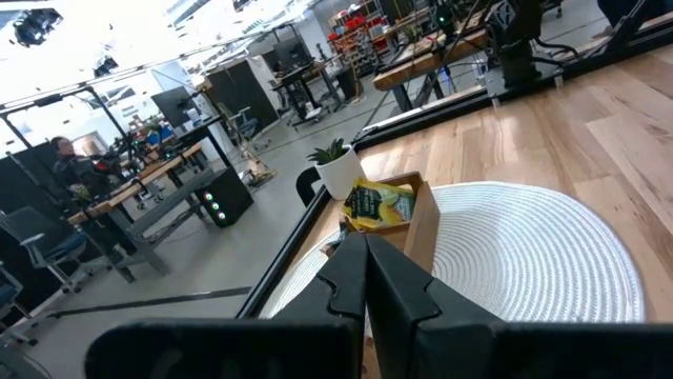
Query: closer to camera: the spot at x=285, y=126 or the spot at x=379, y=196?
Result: the spot at x=379, y=196
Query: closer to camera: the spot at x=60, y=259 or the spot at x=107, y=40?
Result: the spot at x=60, y=259
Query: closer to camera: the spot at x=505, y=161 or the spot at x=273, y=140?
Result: the spot at x=505, y=161
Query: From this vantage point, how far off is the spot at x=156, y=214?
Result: approximately 3.22 m
